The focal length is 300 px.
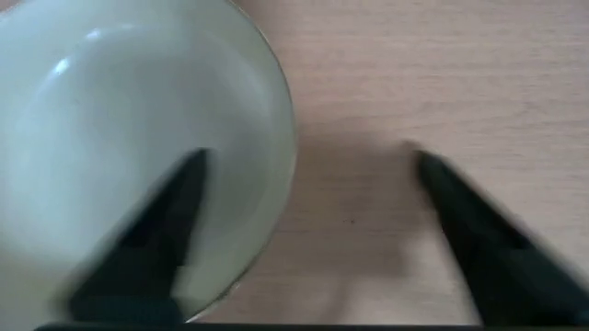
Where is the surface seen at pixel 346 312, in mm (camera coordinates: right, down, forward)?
(21, 61, 124)

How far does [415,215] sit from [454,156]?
0.033 meters

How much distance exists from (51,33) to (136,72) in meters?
0.041

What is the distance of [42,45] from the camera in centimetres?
14.2

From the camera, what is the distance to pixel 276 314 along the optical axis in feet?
0.408

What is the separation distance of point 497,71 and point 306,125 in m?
0.098

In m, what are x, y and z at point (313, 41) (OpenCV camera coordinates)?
(0.010, -0.063, 0.154)

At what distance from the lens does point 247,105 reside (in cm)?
14.5

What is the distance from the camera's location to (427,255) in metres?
0.126

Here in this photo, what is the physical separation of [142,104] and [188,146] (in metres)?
0.032

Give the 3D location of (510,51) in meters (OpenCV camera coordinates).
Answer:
(0.108, -0.057, 0.150)

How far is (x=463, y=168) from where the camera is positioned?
0.135 meters

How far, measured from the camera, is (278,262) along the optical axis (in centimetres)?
12.9

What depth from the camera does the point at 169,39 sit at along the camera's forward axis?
0.496ft

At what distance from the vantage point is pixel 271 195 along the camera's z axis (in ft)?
0.444

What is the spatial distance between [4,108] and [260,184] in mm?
124

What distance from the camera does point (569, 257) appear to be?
4.89 inches

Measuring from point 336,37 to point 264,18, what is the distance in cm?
3.9
